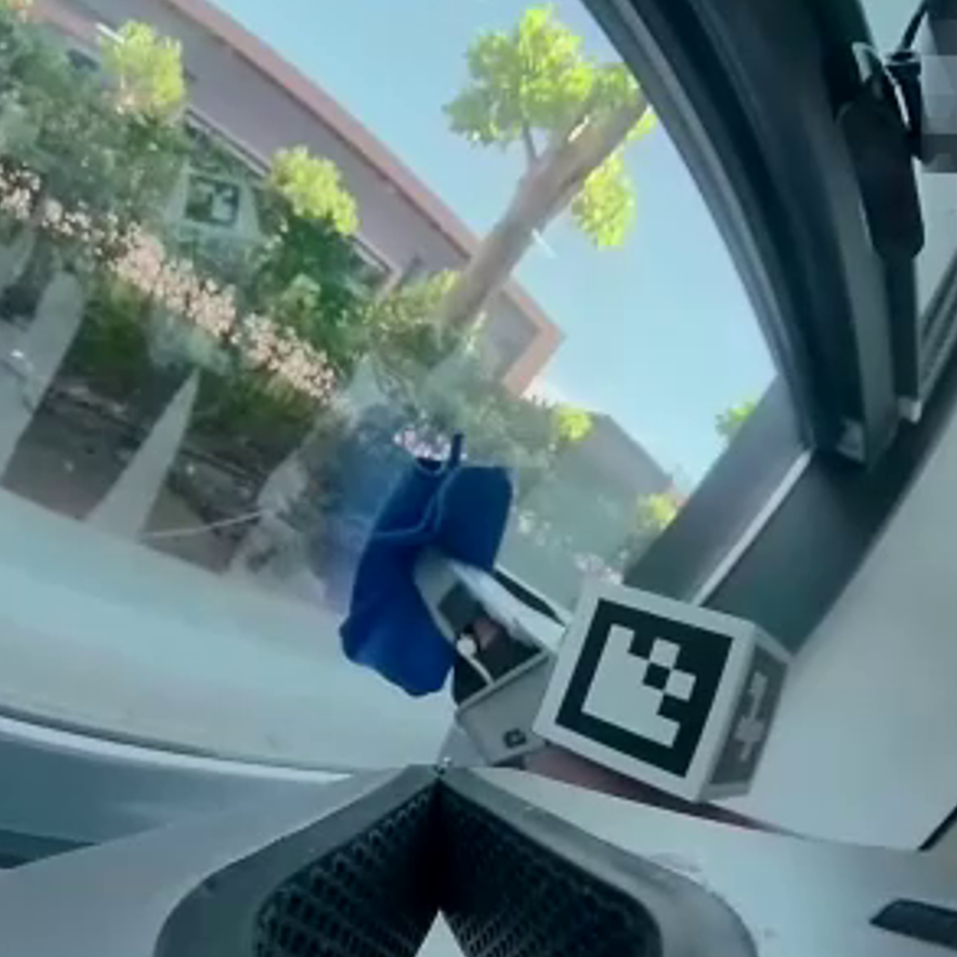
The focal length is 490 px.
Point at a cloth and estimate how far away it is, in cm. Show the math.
Location: (406, 563)
Edge pixels: (381, 675), (466, 459)
Size in pixels = sqrt((466 - 381)**2 + (675 - 459)**2) = 232 px
True size ~ 13.7 cm
Depth = focal length * true size / size in pixels = 490 * 13.7 / 232 = 28.9 cm
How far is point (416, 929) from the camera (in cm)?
9.1
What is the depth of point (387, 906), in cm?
8.1
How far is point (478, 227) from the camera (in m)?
0.30
